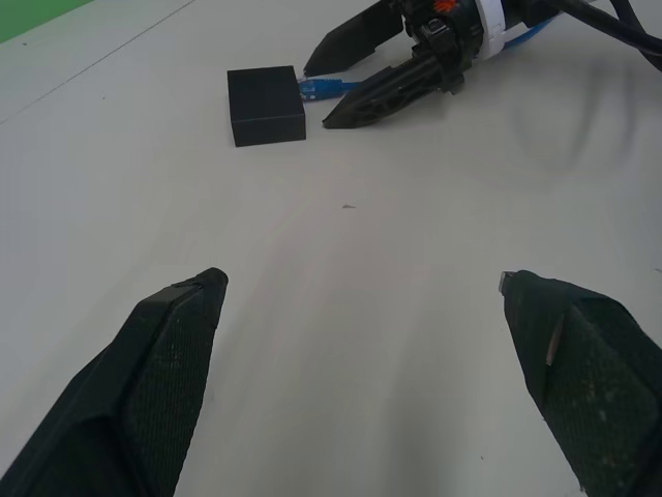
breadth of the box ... 1.8 in
